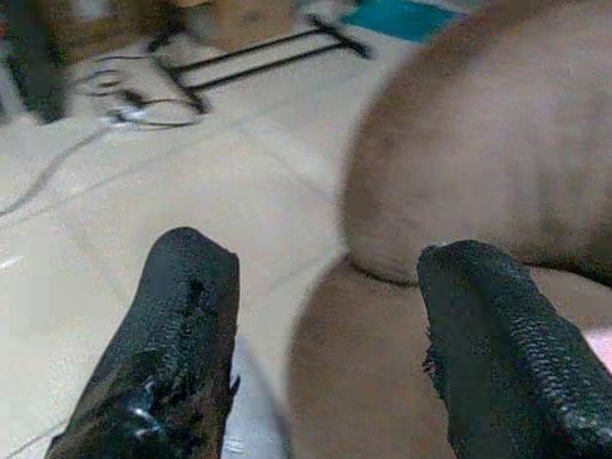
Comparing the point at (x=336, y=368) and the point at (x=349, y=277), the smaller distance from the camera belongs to the point at (x=336, y=368).
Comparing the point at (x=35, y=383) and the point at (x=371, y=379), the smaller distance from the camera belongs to the point at (x=371, y=379).
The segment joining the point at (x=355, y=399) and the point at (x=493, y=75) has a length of 367 millimetres.
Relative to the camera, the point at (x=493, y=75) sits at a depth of 534 millimetres.
